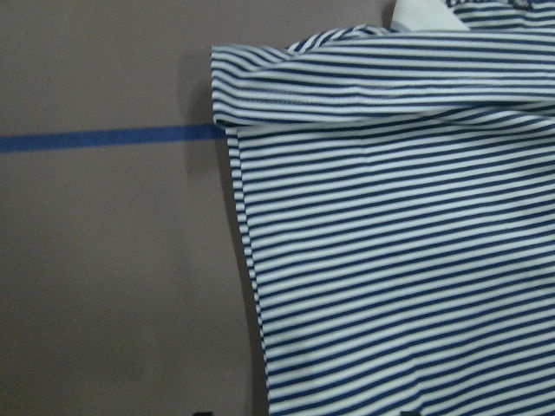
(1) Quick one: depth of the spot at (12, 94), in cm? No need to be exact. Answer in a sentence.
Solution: Relative to the camera, the spot at (12, 94) sits at a depth of 22 centimeters.
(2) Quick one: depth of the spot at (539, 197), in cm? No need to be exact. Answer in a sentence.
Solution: Relative to the camera, the spot at (539, 197) sits at a depth of 25 centimeters.
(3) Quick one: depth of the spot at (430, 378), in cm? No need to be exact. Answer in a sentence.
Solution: Relative to the camera, the spot at (430, 378) sits at a depth of 22 centimeters.
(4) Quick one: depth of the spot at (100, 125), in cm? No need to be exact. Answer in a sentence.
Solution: Relative to the camera, the spot at (100, 125) sits at a depth of 23 centimeters.
